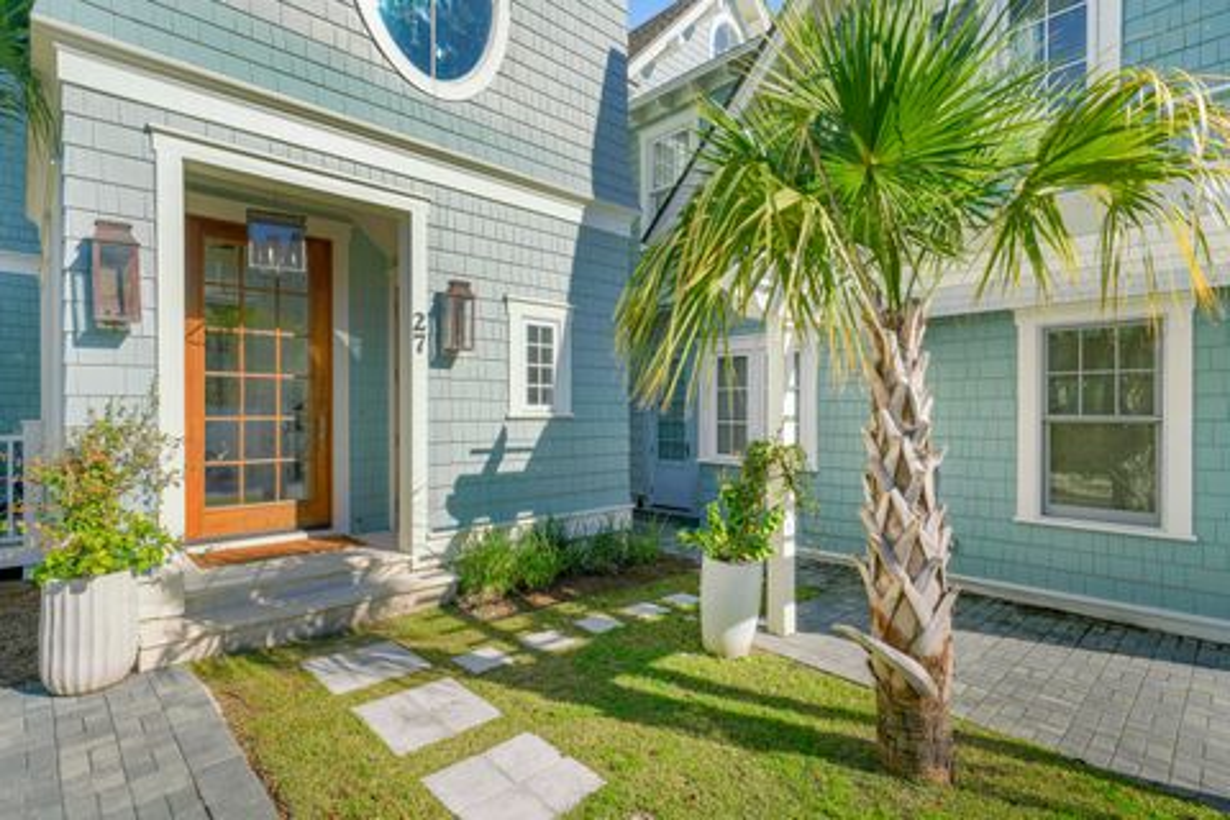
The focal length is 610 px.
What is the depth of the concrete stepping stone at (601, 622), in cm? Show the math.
Opposite edges: (574, 623), (622, 623)
Physical span ≈ 37.3 cm
Span in the image = 622 - 574 = 48 px
Depth = focal length × physical span / span in the image = 610 × 37.3 / 48 = 474.0 cm
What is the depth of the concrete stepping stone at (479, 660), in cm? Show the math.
Opposite edges: (453, 661), (513, 660)
Physical span ≈ 40.6 cm
Span in the image = √((513 - 453)² + (661 - 660)²) = 60 px
Depth = focal length × physical span / span in the image = 610 × 40.6 / 60 = 412.8 cm
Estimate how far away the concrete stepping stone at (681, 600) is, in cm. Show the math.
Opposite edges: (662, 597), (697, 604)
Physical span ≈ 31.0 cm
Span in the image = √((697 - 662)² + (604 - 597)²) = 36 px
Depth = focal length × physical span / span in the image = 610 × 31.0 / 36 = 525.3 cm
